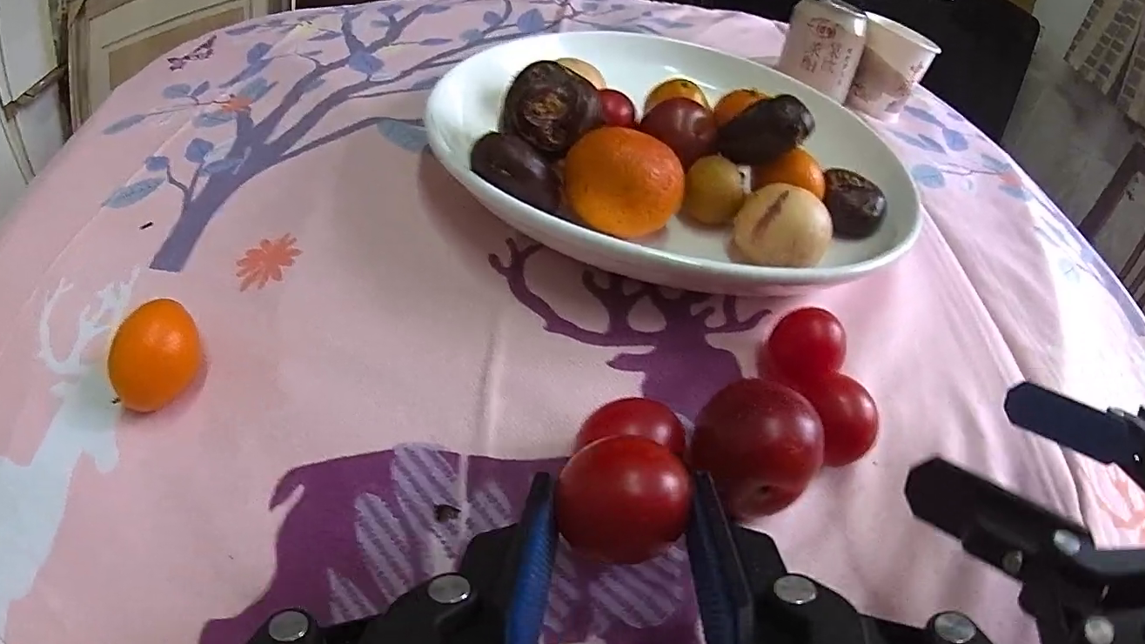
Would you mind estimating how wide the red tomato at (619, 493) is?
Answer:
about 2.9 centimeters
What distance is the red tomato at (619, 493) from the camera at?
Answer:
about 10.8 centimeters
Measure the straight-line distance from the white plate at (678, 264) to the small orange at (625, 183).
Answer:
about 4.2 centimeters
